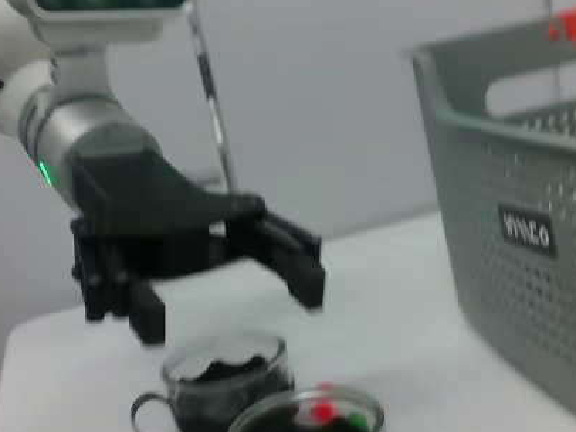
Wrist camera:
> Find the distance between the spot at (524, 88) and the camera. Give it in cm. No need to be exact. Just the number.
90
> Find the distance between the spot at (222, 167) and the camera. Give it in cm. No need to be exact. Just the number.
84
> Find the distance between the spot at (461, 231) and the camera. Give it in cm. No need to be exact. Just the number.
54
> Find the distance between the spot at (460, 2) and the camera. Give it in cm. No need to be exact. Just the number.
85
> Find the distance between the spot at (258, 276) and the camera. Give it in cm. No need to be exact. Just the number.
80
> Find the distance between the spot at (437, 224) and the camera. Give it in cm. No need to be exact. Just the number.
85
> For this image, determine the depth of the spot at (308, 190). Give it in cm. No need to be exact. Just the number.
87
